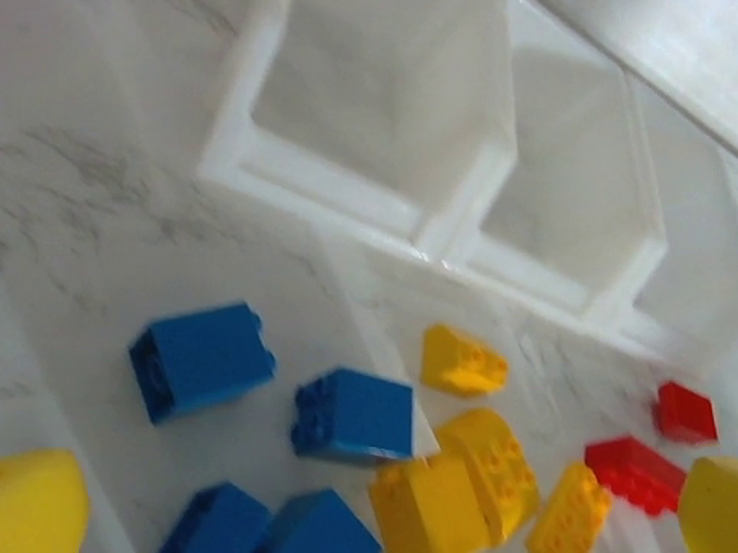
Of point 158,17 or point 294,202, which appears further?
point 158,17

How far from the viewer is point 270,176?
0.25m

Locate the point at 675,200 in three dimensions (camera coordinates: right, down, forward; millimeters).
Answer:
(241, -60, 464)

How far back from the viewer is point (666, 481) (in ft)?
1.08

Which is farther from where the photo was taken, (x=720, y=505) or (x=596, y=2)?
(x=596, y=2)

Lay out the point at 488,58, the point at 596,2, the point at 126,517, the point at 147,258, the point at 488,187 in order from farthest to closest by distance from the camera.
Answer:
the point at 596,2 → the point at 488,58 → the point at 488,187 → the point at 147,258 → the point at 126,517

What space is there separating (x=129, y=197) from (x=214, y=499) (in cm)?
13.1

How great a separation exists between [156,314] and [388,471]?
0.12 meters

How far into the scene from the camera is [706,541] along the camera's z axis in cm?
8.6

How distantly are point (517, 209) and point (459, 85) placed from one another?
10.7 centimetres

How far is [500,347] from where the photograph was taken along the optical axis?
0.34 m

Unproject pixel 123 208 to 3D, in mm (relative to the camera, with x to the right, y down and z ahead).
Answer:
(-102, -28, 248)

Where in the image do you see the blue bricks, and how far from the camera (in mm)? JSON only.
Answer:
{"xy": [203, 359], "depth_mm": 208}

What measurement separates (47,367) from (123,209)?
72 millimetres

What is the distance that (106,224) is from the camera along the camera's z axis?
0.24 meters

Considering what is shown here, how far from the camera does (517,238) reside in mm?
390

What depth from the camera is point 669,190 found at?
1.532 ft

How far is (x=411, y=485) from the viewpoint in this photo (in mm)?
236
